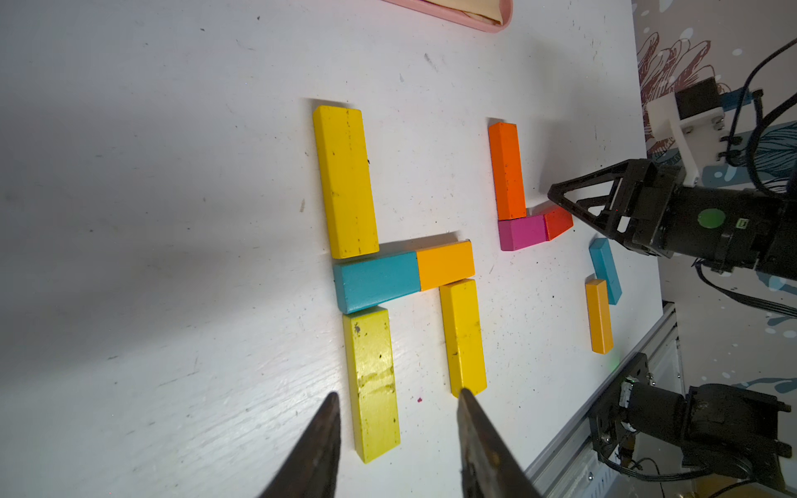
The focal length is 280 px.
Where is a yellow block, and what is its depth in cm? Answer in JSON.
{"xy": [336, 121], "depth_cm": 17.7}
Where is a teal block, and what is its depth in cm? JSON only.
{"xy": [369, 281], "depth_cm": 18.5}
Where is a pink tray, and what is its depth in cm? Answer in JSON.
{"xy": [469, 21], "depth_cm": 25.6}
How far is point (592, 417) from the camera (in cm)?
36.8
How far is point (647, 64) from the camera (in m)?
0.57
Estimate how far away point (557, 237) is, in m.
0.35
